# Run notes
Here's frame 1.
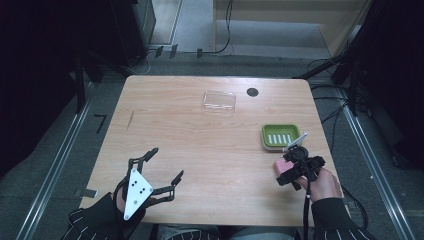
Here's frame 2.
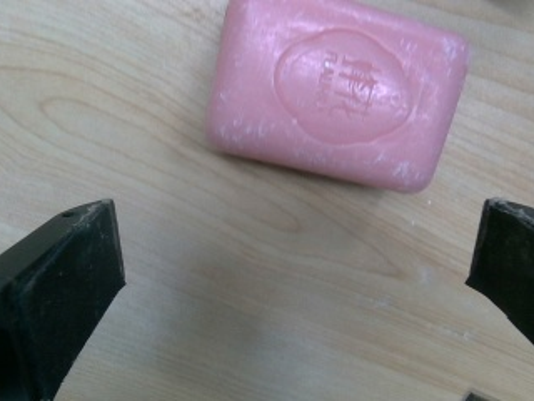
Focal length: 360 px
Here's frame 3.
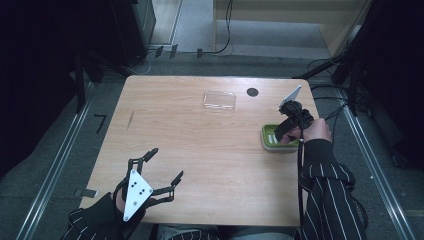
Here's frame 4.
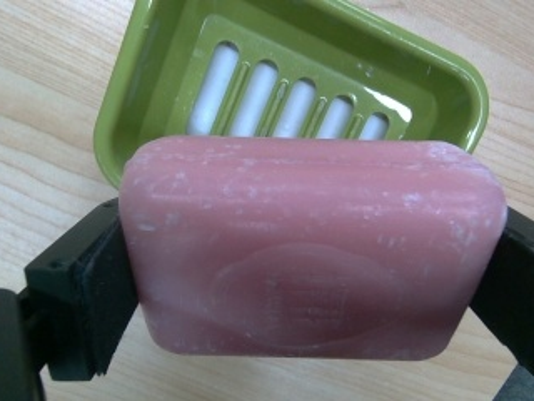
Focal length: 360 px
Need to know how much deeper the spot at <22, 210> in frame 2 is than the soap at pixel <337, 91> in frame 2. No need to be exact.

The spot at <22, 210> in frame 2 sits 3 cm further back.

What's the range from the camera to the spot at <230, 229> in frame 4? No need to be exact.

It's 7 cm away.

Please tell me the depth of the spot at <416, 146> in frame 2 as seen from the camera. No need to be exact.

Close to 11 cm.

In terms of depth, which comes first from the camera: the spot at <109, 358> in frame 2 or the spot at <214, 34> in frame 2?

Should be the spot at <214, 34> in frame 2.

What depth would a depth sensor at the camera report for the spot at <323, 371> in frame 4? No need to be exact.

19 cm, roughly.

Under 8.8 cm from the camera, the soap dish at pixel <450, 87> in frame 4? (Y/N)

N.

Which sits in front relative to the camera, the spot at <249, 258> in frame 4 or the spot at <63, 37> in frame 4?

The nearer one is the spot at <249, 258> in frame 4.

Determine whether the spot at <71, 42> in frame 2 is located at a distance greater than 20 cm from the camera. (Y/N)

N.

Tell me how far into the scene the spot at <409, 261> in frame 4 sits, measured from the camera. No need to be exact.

Estimated at 7 cm.

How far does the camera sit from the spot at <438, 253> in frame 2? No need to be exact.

It's about 15 cm away.

